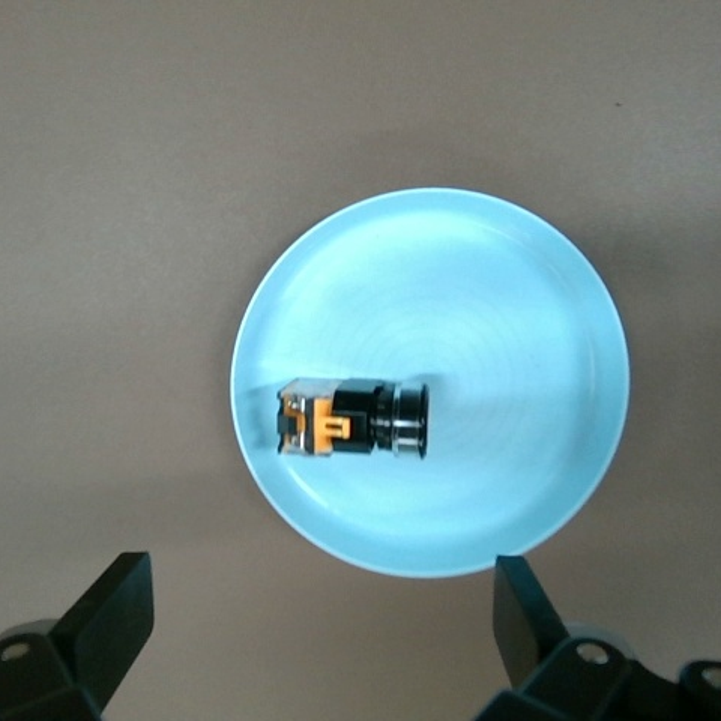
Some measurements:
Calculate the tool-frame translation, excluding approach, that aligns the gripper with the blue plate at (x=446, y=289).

Move 5.2 cm right and 8.9 cm up.

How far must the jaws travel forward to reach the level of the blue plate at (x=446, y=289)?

12.2 cm.

